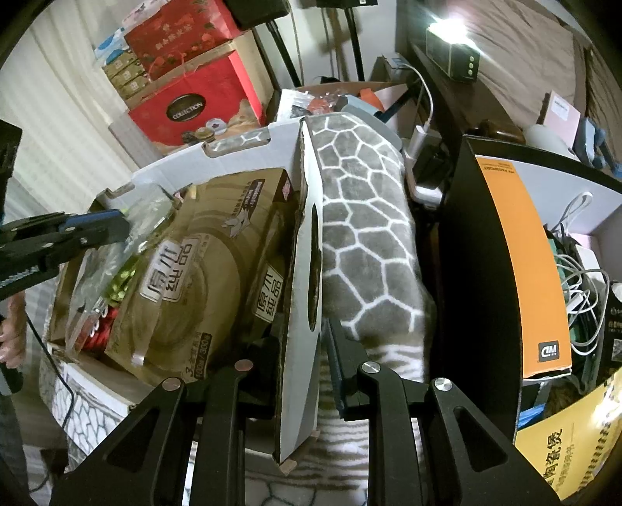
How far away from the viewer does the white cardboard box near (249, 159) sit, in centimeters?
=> about 15.9 cm
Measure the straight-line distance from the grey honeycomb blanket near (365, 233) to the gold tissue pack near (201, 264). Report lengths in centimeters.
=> about 10.8 cm
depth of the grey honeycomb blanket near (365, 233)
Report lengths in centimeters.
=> about 16.0 cm
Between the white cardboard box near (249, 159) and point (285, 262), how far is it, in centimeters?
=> about 8.8 cm
